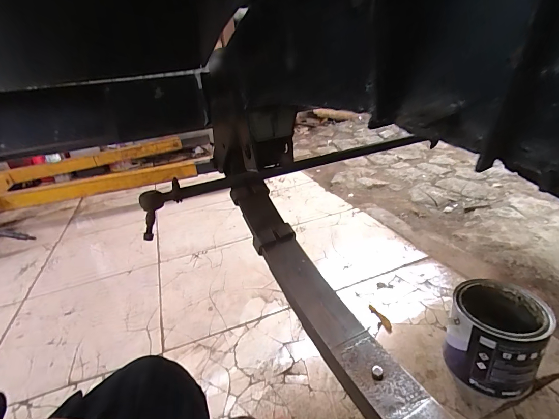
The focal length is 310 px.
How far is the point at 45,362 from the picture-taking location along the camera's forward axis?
27.45 inches

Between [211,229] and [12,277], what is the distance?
63.3 centimetres

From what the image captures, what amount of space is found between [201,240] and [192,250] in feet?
0.204

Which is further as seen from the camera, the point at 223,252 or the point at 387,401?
the point at 223,252

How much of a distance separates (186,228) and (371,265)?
695 mm

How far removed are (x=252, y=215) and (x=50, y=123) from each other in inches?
14.45

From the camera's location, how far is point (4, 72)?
416mm

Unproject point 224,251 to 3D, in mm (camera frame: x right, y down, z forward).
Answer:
(-186, 142, 1046)

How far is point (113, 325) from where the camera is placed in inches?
30.82

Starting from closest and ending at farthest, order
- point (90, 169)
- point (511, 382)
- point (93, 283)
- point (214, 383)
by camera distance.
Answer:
point (511, 382), point (214, 383), point (93, 283), point (90, 169)

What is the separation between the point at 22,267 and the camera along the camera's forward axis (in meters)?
1.015

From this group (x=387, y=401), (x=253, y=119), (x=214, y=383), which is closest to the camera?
(x=387, y=401)

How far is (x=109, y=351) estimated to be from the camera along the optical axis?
713 millimetres

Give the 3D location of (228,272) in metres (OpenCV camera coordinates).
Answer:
(-0.157, 0.194, 0.945)

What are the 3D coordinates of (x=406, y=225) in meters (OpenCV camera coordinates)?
(0.437, 0.055, 1.065)

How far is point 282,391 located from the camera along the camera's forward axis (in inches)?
24.08

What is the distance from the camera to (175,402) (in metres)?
0.433

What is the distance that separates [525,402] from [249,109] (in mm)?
669

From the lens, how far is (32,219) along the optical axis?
4.373ft

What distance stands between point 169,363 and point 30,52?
0.466 m

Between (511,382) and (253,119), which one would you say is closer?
(253,119)

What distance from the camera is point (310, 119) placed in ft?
7.215

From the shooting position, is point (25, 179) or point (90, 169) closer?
point (25, 179)
